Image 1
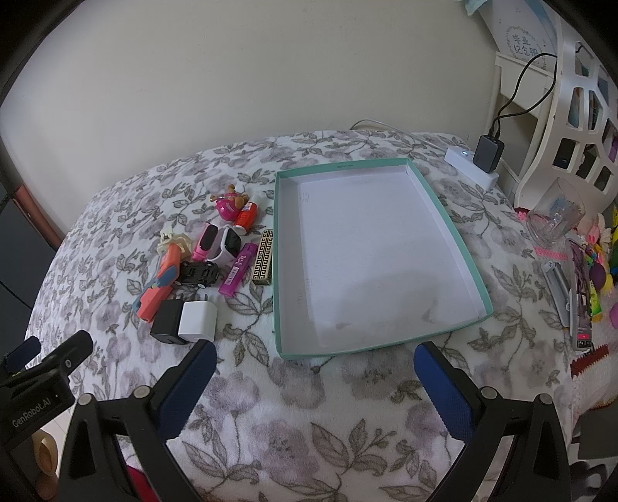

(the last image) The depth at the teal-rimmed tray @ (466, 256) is twenty-four centimetres.
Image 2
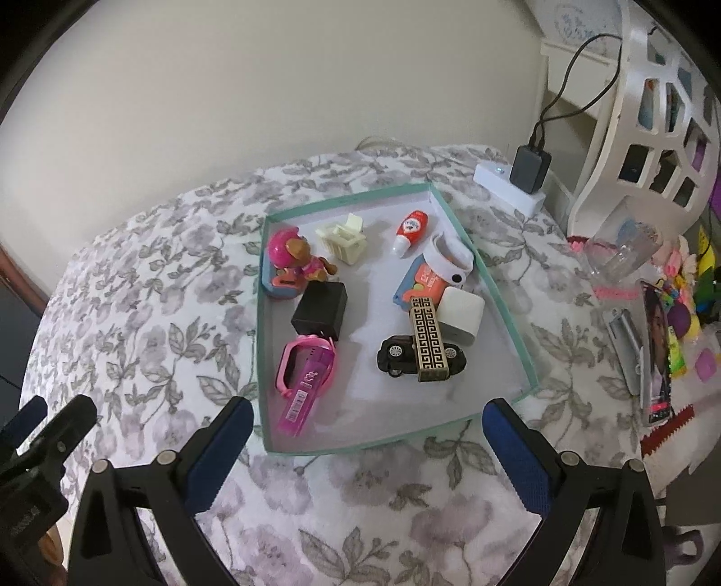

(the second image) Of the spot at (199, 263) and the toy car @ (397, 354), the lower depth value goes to the toy car @ (397, 354).
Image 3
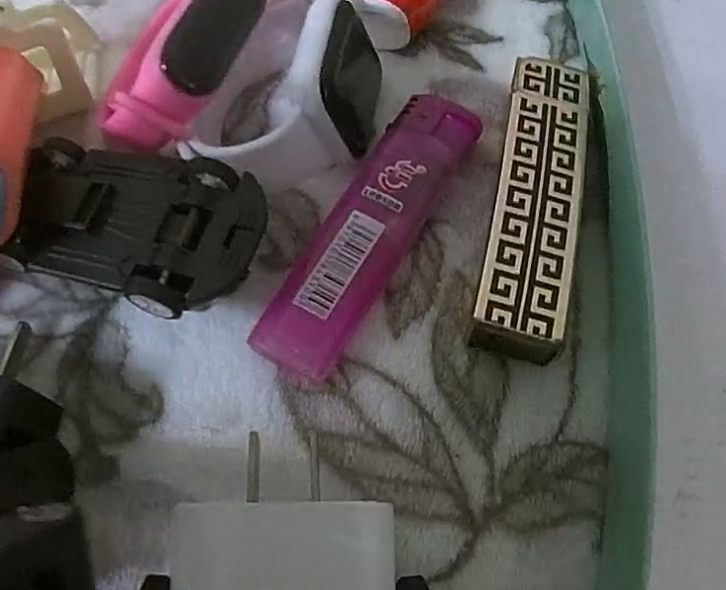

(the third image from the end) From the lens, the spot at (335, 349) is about twenty-three centimetres away.
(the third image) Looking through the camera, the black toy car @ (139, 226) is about thirteen centimetres away.
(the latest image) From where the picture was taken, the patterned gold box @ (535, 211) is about thirteen centimetres away.
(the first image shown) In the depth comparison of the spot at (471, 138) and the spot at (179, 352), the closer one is the spot at (179, 352).
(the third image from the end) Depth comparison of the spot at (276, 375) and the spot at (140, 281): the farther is the spot at (140, 281).
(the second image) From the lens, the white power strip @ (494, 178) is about thirty-five centimetres away.
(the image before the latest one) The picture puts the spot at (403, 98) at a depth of forty centimetres.
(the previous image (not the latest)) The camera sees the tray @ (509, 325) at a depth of twenty-three centimetres.
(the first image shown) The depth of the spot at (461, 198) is thirty-three centimetres.
